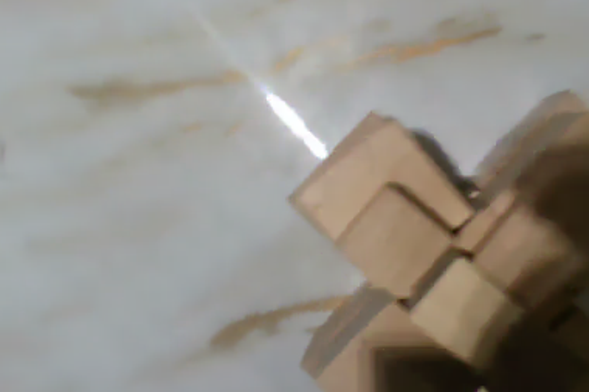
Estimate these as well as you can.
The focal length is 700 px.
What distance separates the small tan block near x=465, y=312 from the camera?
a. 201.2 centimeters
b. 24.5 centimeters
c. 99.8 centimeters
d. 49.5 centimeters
b
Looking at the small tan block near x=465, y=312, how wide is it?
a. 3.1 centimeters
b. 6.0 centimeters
a
